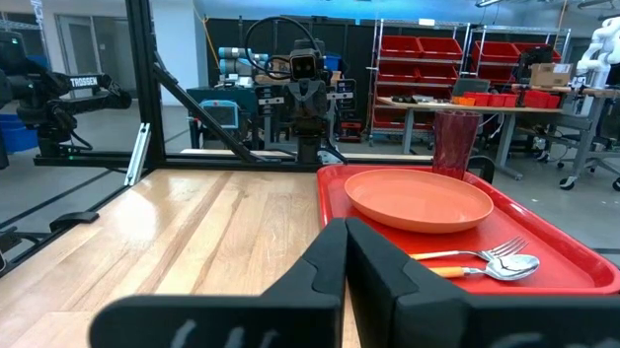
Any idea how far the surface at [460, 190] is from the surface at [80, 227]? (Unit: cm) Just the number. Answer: 63.3
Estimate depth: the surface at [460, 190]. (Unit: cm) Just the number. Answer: 59.6
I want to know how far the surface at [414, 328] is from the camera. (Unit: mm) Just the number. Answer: 50
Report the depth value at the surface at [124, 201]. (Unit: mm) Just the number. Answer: 553
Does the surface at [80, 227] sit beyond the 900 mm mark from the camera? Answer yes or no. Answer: no
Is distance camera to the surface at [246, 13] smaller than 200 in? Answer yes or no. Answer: yes
